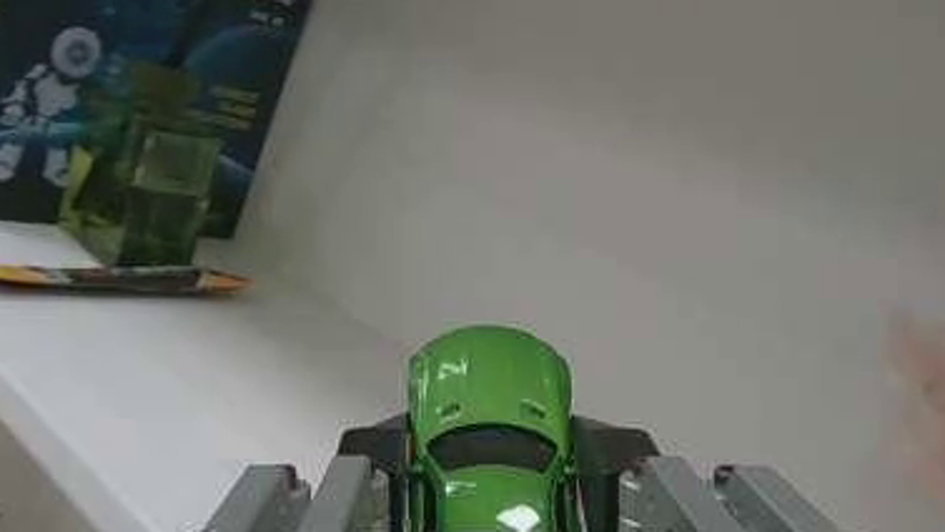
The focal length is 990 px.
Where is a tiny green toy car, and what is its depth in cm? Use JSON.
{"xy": [487, 387], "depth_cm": 21.1}
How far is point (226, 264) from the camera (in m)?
0.63
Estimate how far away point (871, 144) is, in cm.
40.8
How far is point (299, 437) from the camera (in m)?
0.42
